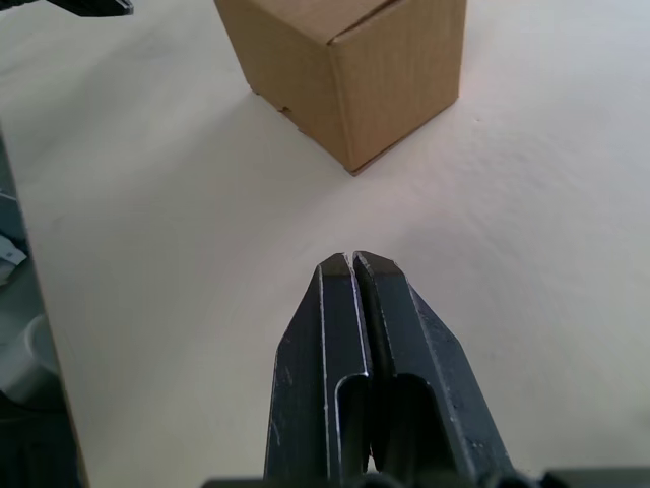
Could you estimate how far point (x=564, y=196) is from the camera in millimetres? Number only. 148
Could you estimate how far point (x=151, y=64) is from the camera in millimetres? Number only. 270
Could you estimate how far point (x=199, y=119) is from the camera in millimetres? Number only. 225
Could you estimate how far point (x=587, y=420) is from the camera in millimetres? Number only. 107
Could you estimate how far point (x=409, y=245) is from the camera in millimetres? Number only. 153
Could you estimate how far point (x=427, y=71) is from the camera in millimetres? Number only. 165
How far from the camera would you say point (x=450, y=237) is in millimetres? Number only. 151
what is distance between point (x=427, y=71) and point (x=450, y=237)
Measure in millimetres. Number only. 70
